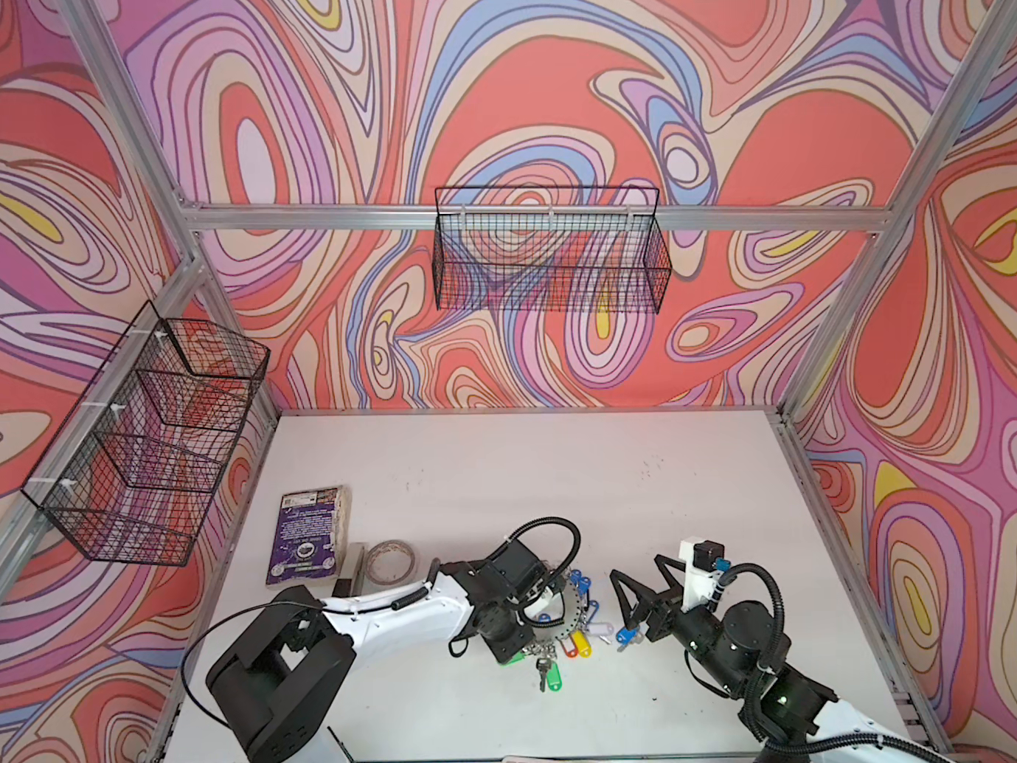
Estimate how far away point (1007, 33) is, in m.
0.73
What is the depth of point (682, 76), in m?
0.81
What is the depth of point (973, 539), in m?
0.78
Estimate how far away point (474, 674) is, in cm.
85.8
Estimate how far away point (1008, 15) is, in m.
0.72
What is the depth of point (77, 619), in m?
0.70
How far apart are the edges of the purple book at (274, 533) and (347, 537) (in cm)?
14.0
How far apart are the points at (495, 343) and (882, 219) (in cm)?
72.9
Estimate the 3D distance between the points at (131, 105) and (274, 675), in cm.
83.7
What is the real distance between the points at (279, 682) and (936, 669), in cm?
97.6
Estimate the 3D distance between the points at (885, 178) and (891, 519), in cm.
57.9
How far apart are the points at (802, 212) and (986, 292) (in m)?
0.32
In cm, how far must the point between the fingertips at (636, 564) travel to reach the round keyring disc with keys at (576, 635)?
19.5
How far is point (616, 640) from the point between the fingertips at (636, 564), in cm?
18.9
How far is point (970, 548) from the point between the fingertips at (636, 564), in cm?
48.7
